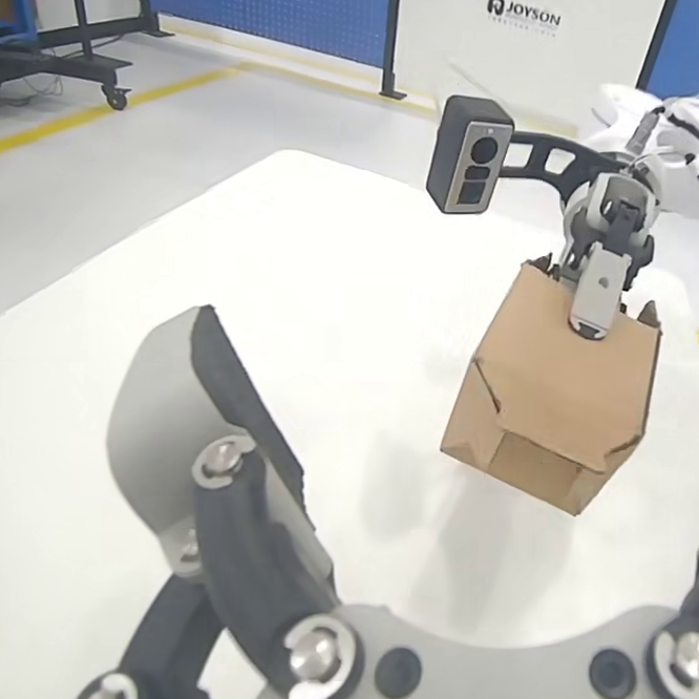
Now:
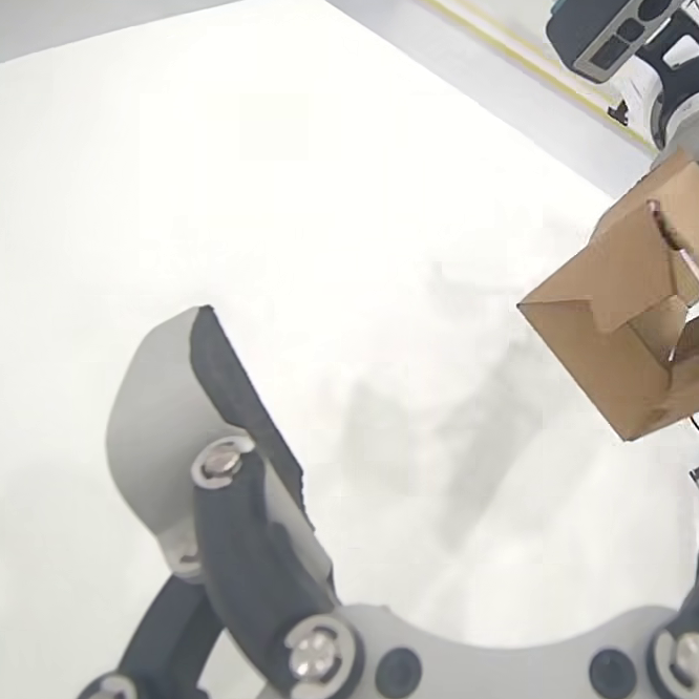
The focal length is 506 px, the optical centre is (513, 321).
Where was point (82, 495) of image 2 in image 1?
hidden
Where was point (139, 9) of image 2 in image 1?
[164, 191]
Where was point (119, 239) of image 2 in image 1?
hidden
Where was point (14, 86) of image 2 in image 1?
[47, 325]
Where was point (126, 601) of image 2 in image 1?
out of view
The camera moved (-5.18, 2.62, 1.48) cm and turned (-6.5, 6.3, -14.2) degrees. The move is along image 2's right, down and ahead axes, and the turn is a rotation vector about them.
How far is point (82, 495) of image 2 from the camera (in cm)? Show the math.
Same point in image 1: hidden, so can't triangulate
Depth by eye ≈ 20.6 cm
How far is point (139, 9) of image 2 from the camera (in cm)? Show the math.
Same point in image 1: (164, 191)
Lens distortion: too large to triangulate
Depth by eye ≈ 142.4 cm
